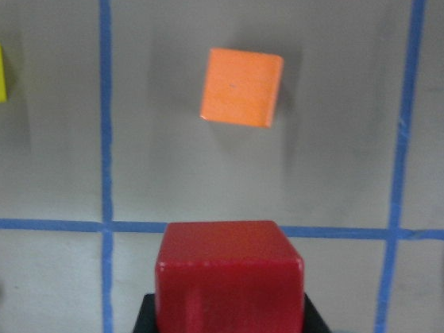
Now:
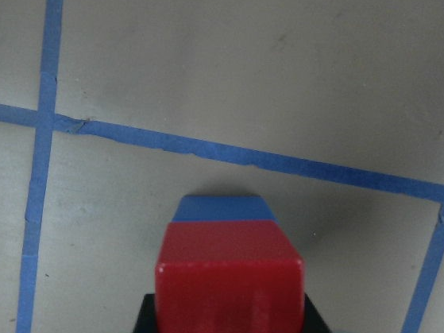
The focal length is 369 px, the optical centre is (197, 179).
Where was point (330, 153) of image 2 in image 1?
out of view
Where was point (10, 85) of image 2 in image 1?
[369, 215]
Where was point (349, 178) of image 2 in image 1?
out of view
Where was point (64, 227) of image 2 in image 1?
[408, 303]
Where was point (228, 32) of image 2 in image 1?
out of view
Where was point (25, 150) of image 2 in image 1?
[380, 256]
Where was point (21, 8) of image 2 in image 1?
[377, 165]
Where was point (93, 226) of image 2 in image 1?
[429, 299]
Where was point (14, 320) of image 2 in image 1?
out of view
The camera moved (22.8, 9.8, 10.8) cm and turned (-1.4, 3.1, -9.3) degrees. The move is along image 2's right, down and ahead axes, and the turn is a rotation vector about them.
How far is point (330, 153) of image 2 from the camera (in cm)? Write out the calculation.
Match in image 1: out of view, so can't triangulate
Estimated depth ~ 20.8 cm
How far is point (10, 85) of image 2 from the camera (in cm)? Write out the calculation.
Match in image 1: (369, 215)
Lens distortion: small
With the camera's turn undone = (369, 215) rotated by (1.4, -3.1, 9.3) degrees = (338, 230)
Disparity in x = 338 - 10 = 328 px
Pixels from centre = 338 - 197 = 141 px
Depth = (focal length * move right - pixels from centre * move ahead) / disparity = (369 * 22.8 - 141 * 10.8) / 328 = (8413.2 - 1522.8) / 328 = 6890.4 / 328 = 21.0 cm
